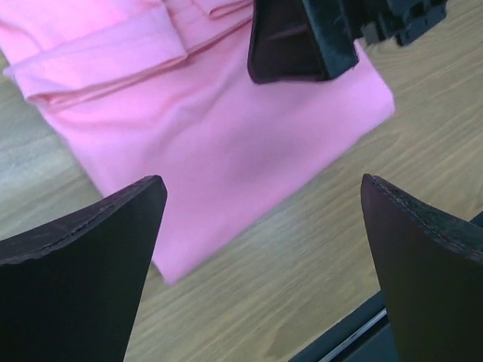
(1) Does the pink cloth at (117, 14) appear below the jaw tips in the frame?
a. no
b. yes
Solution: a. no
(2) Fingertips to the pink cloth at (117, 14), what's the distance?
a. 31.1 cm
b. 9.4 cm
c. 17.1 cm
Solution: c. 17.1 cm
